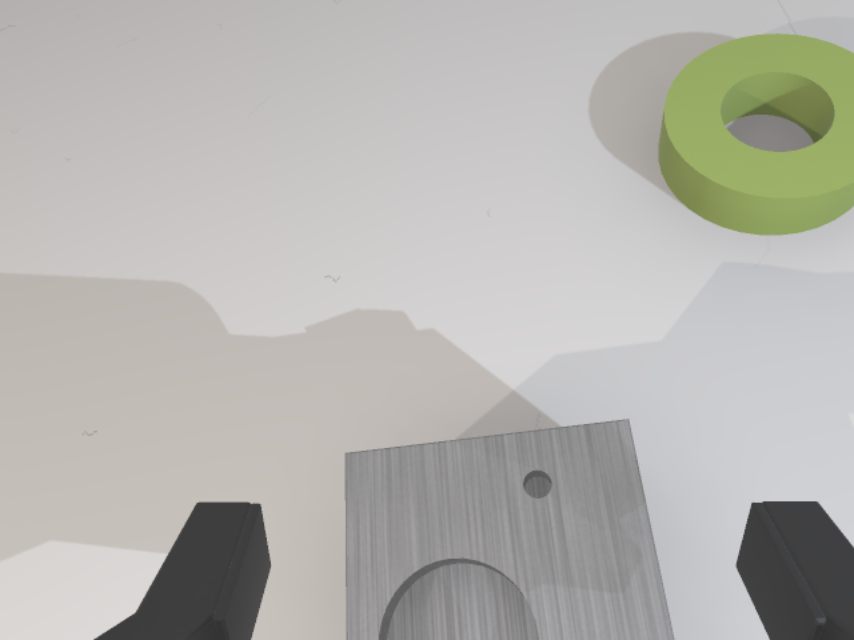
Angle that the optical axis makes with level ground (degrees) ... 61
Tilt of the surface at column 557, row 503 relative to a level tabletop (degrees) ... 0
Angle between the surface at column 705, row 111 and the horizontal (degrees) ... 0
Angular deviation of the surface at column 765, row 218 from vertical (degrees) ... 0
